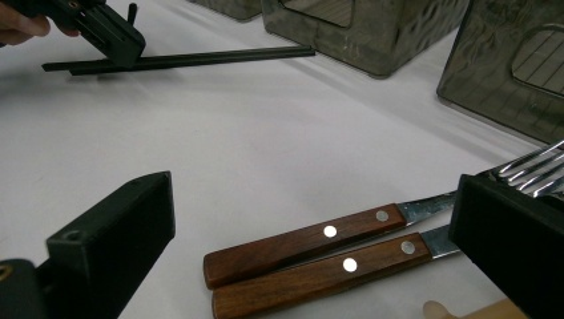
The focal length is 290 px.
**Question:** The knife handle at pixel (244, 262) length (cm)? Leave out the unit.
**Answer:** 9.6

